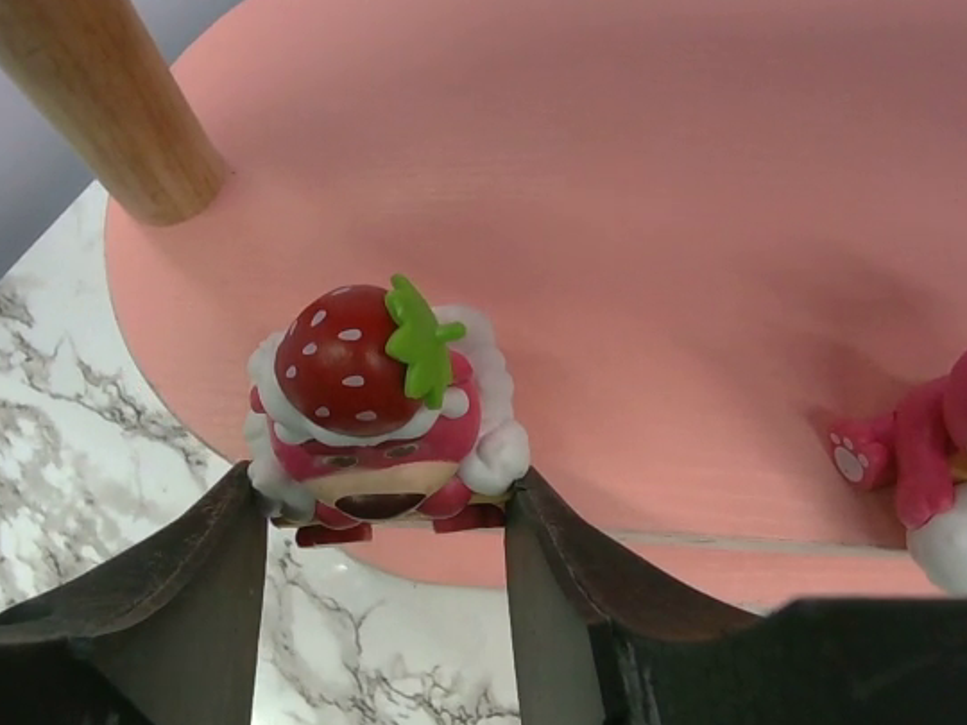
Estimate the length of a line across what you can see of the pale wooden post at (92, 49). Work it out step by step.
Real span ≈ 2.7 cm
Edges: (33, 102), (135, 12)
Apparent span = √((135 − 33)² + (102 − 12)²) = 136 px
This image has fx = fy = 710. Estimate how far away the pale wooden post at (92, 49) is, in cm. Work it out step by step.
Distance from the camera = focal length × real span ÷ apparent span = 710 × 2.7 ÷ 136 = 14.1 cm
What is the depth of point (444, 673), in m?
0.324
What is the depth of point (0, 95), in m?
0.399
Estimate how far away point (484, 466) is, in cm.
12.3
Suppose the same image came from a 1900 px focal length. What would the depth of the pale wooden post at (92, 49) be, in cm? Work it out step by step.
Distance from the camera = focal length × real span ÷ apparent span = 1900 × 2.7 ÷ 136 = 37.7 cm
